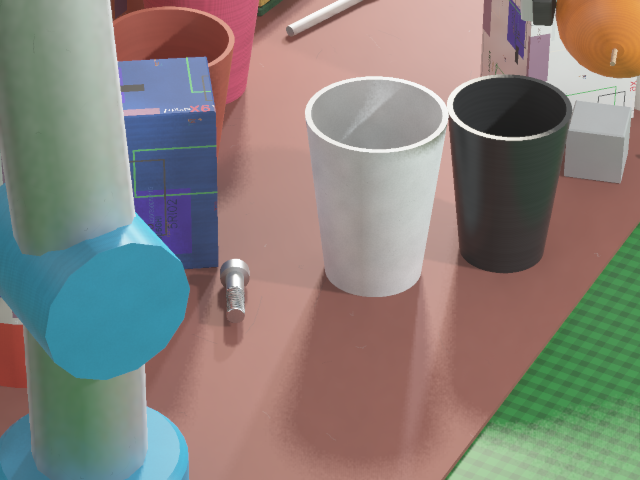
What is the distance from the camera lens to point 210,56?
4.887ft

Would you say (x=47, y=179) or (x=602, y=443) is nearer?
(x=47, y=179)

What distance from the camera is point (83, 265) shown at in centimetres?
113.4

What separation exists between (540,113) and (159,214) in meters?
0.210

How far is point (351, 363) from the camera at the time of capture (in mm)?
1359

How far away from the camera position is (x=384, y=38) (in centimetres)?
162.8

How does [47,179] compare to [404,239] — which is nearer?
[47,179]

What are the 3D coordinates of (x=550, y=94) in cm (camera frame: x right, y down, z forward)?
(12.2, -7.7, 141.0)

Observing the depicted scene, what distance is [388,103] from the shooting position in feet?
4.612

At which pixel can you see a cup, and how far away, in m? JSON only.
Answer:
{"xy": [375, 184], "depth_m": 1.355}

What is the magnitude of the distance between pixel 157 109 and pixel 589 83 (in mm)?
286

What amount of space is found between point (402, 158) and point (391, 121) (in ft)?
0.218

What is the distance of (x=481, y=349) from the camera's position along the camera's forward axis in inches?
53.93

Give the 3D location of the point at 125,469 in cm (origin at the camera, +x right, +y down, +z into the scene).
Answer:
(-8.9, 10.6, 122.5)

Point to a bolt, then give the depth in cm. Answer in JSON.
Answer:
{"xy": [234, 287], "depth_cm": 139.2}

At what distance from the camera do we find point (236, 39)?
1536 mm

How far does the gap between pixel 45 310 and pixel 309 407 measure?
226mm

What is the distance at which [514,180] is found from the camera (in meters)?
1.383

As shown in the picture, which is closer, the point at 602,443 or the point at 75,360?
the point at 75,360
